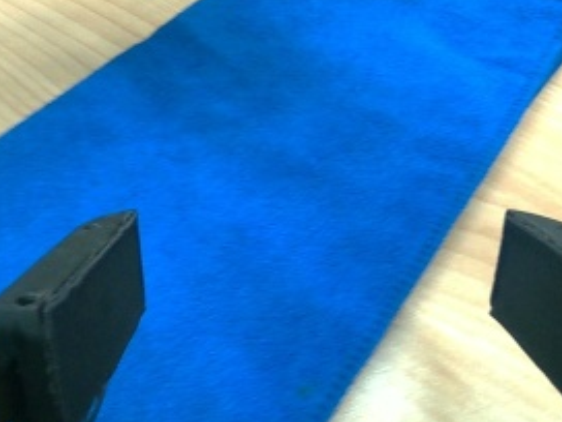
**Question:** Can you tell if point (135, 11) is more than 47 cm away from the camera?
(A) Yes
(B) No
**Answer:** (B) No

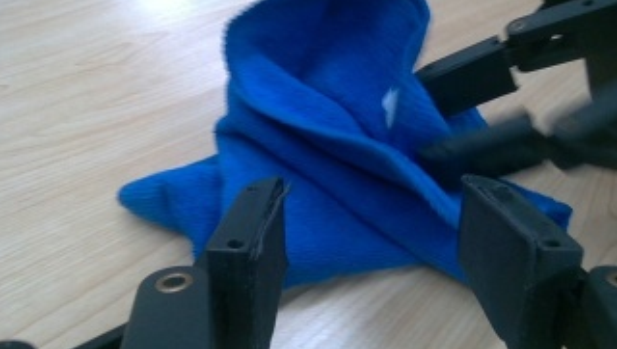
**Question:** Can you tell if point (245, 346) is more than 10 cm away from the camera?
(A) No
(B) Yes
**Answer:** (A) No

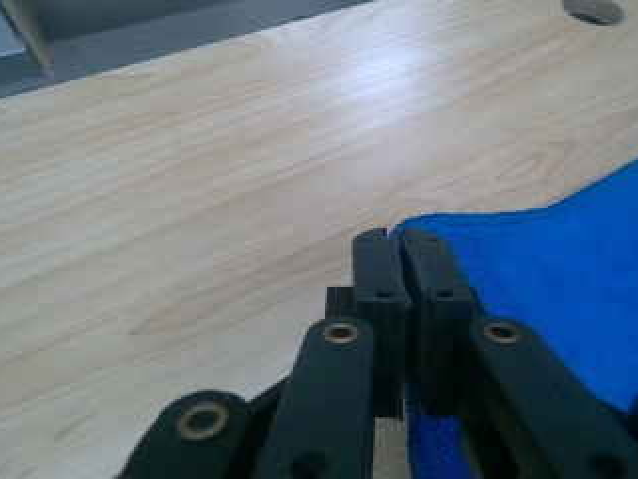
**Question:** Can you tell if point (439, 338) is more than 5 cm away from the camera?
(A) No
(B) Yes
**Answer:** (B) Yes

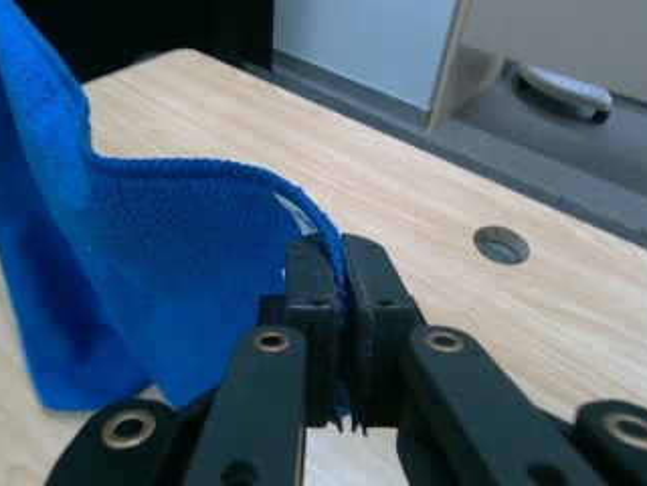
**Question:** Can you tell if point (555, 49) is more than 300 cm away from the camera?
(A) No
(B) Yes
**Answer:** (A) No

